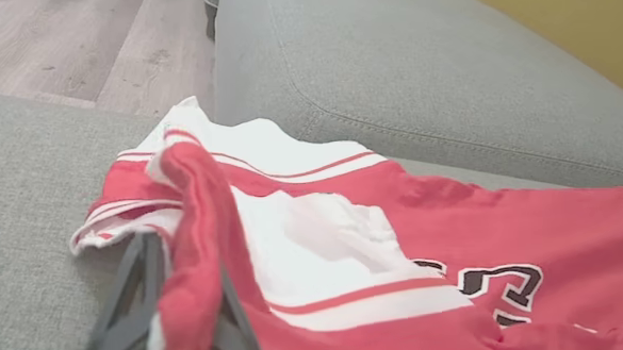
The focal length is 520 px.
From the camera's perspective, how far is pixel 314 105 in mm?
563

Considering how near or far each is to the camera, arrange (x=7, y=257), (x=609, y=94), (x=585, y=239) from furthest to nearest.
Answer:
(x=609, y=94), (x=585, y=239), (x=7, y=257)

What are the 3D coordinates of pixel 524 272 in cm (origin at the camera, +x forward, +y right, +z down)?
(26.1, 9.2, 4.4)

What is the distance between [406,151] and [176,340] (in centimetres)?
50.0

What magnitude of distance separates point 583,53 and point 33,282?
1088 mm

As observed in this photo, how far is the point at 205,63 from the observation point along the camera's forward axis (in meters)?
1.515

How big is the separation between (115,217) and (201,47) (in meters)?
1.509

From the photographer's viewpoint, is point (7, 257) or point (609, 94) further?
point (609, 94)

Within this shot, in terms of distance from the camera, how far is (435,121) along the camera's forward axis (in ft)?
1.899

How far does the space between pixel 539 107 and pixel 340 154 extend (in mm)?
399

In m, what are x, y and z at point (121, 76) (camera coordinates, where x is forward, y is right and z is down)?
(1.276, -0.477, -0.258)

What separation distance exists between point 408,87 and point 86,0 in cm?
153.0

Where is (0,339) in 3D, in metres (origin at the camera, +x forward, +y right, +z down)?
(0.151, -0.101, 0.055)

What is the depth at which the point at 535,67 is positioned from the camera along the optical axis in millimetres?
764

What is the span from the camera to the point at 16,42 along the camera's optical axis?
4.188ft

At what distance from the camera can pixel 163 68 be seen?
1.400 m

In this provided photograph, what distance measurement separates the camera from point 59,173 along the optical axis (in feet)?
0.800

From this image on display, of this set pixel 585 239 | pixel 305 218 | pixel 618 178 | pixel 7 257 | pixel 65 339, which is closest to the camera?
pixel 65 339

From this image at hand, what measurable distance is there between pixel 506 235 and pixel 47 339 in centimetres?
23.6

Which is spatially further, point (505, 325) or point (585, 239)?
point (585, 239)

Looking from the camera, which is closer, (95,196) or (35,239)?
(35,239)

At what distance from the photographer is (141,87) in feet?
4.105

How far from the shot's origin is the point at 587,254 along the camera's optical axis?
29.6 centimetres
